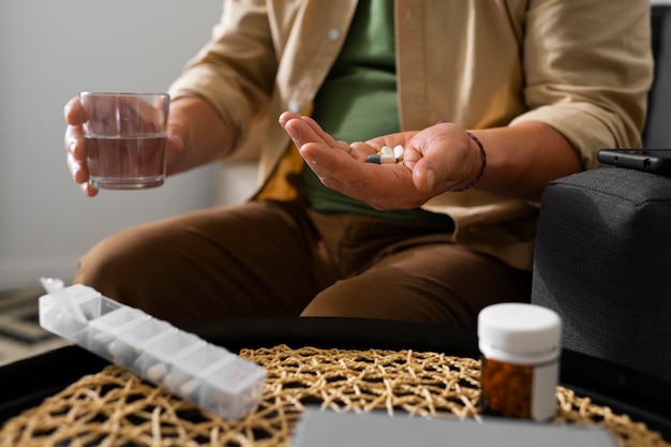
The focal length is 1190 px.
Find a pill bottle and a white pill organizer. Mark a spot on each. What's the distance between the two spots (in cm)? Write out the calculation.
Pill bottle: pixel (519, 360), depth ≈ 69.5 cm
White pill organizer: pixel (155, 351), depth ≈ 74.5 cm
Gap in the image plane ≈ 22.0 cm
Depth gap = 74.5 - 69.5 = 5.0 cm
Total distance = sqrt(gap in the image plane^2 + depth gap^2) = sqrt(22.0^2 + 5.0^2) = 22.6 cm
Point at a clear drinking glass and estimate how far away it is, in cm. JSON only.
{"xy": [125, 138], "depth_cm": 106.0}
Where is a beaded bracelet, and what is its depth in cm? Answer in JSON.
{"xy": [483, 162], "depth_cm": 104.1}
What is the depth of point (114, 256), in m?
1.152
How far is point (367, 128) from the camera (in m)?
1.244
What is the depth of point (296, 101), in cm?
131.0
